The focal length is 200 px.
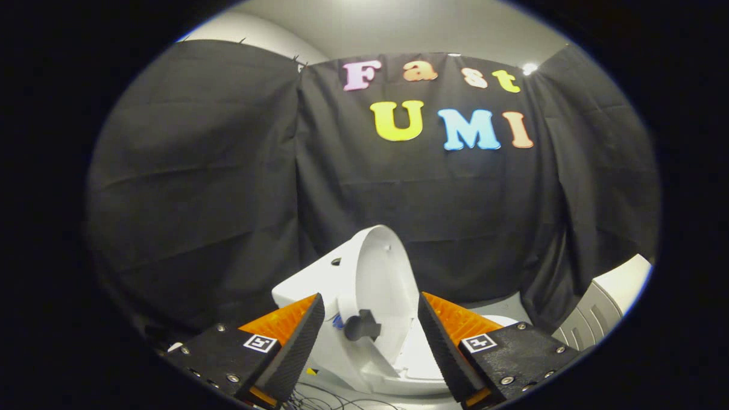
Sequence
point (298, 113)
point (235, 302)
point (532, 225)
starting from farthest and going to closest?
point (298, 113) → point (532, 225) → point (235, 302)

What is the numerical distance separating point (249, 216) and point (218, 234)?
0.200m

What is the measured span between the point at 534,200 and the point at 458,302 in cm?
87.7

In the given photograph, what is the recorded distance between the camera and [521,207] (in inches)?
35.24

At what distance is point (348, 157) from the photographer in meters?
1.120

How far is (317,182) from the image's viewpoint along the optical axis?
1120mm

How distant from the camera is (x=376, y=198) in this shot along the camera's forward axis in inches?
42.80

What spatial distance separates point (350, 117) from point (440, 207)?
0.818 metres

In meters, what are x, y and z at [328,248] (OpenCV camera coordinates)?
(-0.215, 0.292, 1.122)

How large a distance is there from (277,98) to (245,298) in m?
1.307

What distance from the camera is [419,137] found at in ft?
3.422

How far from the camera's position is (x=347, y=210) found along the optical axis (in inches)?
44.30

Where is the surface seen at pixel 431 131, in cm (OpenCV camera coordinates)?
(37.9, -49.3, 102.8)

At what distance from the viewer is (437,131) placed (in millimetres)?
1021

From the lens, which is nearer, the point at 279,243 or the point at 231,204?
the point at 231,204

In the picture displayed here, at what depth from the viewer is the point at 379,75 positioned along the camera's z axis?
44.03 inches

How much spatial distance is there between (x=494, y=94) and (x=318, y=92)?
4.017 ft

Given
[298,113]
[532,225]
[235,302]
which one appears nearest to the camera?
[235,302]

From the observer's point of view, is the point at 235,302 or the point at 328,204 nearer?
the point at 235,302

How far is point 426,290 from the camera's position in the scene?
1046 mm

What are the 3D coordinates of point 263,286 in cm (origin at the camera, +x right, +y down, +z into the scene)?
(-51.0, 45.2, 80.8)

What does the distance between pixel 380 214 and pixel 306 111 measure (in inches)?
36.14
